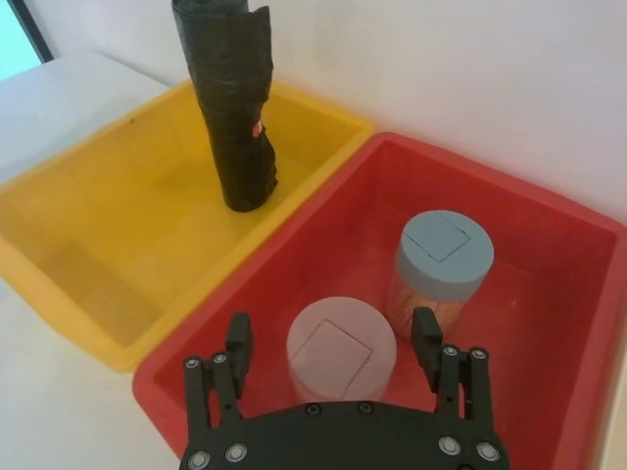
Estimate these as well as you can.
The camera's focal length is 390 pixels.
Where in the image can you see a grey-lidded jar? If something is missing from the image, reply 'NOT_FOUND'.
(443, 253)
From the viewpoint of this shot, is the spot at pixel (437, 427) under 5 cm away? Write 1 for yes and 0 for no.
0
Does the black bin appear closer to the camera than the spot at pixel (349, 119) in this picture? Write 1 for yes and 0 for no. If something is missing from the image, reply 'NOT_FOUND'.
NOT_FOUND
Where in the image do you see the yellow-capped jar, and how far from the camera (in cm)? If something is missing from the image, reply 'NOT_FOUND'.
NOT_FOUND
